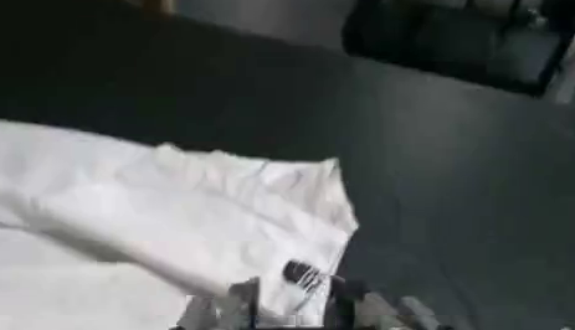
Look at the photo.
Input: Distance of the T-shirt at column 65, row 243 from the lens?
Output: about 27.8 cm
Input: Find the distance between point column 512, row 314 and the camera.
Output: about 27.6 cm
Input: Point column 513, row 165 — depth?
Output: about 41.3 cm
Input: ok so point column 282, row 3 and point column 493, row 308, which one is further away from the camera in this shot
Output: point column 282, row 3
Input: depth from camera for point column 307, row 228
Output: about 30.2 cm
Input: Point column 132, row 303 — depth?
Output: about 24.7 cm
